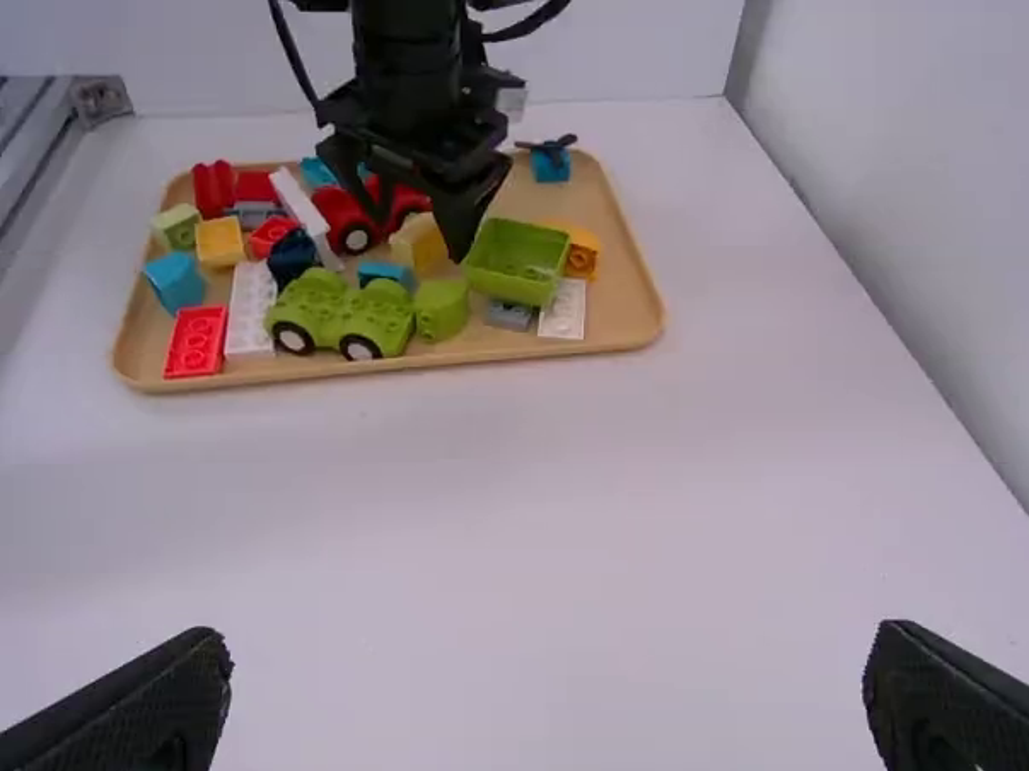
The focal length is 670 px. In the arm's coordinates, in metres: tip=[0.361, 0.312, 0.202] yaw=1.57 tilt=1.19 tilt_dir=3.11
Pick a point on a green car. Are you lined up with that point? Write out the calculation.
Green car: pixel (319, 314)
Where the gripper would land, going straight down: below the picture
Offset right in the picture: about -0.140 m
Offset up in the picture: about 0.313 m
Picture right, in the arm's axes = (cos(yaw), sin(yaw)) = (cos(1.57), sin(1.57)) = (0.001, 1.000)
Picture up, in the arm's axes = (-sin(yaw), cos(yaw)) = (-1.000, 0.001)
Move = offset right * picture right + offset up * picture up = -0.140 * (0.001, 1.000) + 0.313 * (-1.000, 0.001) = (-0.313, -0.140) m
New position = tip + move = (0.361, 0.312) + (-0.313, -0.140) = (0.048, 0.172) m
Length of the move = sqrt((-0.313)^2 + (-0.140)^2) = 0.343 m
Lined up (within 0.02 m)? 0.343 >= 0.02, so no
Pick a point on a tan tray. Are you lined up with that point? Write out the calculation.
Tan tray: pixel (623, 299)
Where the gripper would land, going straight down: below the picture
Offset right in the picture: about 0.072 m
Offset up in the picture: about 0.372 m
Picture right, in the arm's axes = (cos(yaw), sin(yaw)) = (cos(1.57), sin(1.57)) = (0.001, 1.000)
Picture up, in the arm's axes = (-sin(yaw), cos(yaw)) = (-1.000, 0.001)
Move = offset right * picture right + offset up * picture up = 0.072 * (0.001, 1.000) + 0.372 * (-1.000, 0.001) = (-0.372, 0.072) m
New position = tip + move = (0.361, 0.312) + (-0.372, 0.072) = (-0.011, 0.384) m
Length of the move = sqrt((-0.372)^2 + 0.072^2) = 0.379 m
Lined up (within 0.02 m)? 0.379 >= 0.02, so no
